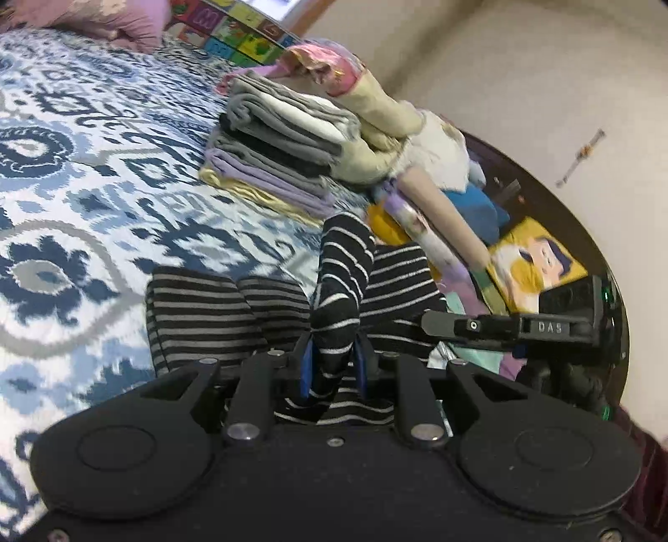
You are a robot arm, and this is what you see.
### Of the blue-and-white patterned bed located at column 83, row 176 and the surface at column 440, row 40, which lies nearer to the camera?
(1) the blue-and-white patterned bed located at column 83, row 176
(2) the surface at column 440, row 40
1

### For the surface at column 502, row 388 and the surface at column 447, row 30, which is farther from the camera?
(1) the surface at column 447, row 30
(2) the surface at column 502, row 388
1

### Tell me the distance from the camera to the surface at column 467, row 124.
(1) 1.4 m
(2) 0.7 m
1

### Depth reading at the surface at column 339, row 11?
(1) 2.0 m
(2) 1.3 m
2

